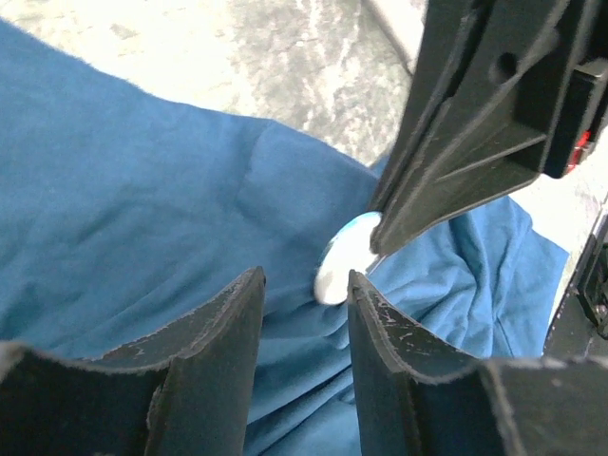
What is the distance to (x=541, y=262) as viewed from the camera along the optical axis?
0.372 metres

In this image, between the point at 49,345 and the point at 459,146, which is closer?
the point at 459,146

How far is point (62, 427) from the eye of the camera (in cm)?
4.0

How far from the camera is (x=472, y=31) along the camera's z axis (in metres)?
0.134

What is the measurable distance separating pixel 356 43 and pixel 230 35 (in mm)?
120

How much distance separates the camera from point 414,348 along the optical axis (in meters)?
0.078

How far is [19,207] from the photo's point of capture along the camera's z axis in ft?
0.605

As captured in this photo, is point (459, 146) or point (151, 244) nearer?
point (459, 146)

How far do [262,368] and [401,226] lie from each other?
0.377 feet

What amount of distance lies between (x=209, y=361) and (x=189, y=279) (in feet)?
0.484

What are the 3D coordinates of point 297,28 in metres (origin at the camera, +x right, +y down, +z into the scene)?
(-0.004, -0.149, 0.306)

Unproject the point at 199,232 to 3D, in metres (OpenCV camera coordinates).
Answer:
(-0.057, 0.002, 0.228)

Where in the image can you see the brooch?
(341,261)

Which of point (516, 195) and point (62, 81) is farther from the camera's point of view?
point (516, 195)

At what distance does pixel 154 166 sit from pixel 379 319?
16.9 centimetres

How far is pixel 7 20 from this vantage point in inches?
7.88

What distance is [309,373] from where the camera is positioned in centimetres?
23.3

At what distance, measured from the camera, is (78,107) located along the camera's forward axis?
0.681 ft
